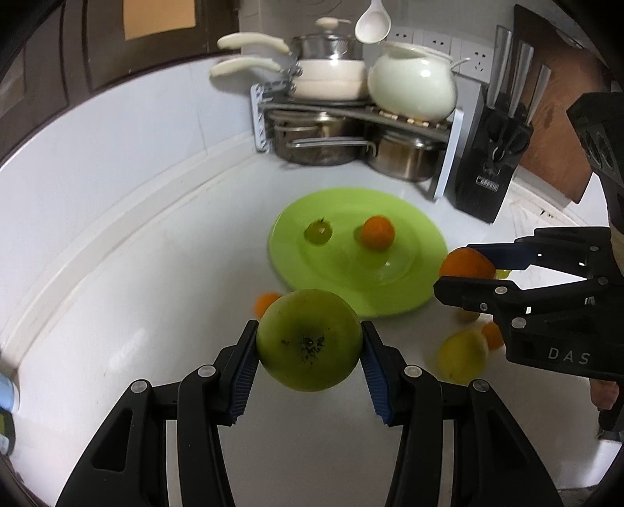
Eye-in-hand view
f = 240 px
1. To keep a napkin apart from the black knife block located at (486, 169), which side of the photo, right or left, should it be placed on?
Left
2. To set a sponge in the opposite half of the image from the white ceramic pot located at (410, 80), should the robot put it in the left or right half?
Left
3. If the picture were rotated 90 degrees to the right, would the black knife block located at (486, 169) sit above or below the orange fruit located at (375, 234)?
Below
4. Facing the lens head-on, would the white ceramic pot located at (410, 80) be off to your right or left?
Left
